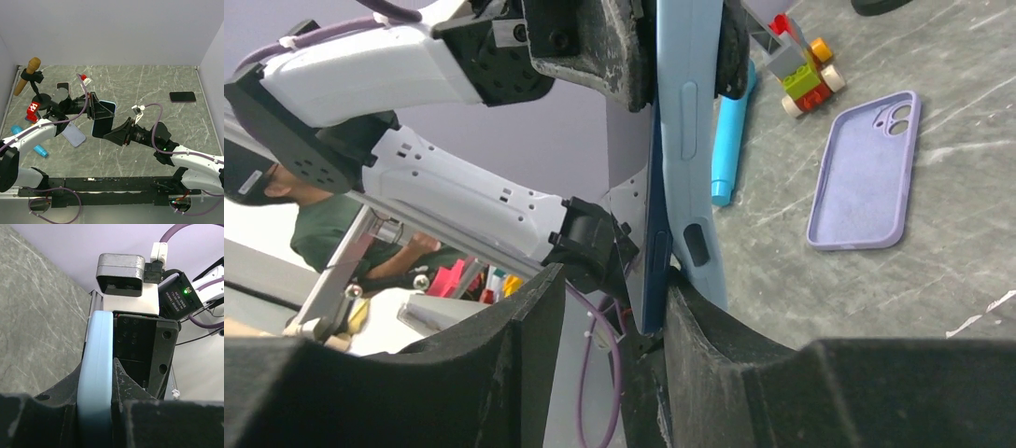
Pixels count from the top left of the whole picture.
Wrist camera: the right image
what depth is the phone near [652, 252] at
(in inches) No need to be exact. ~4 in
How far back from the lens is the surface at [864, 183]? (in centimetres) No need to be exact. ~35 cm
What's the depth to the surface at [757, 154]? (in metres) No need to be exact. ~0.49 m
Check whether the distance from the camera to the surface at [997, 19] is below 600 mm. yes
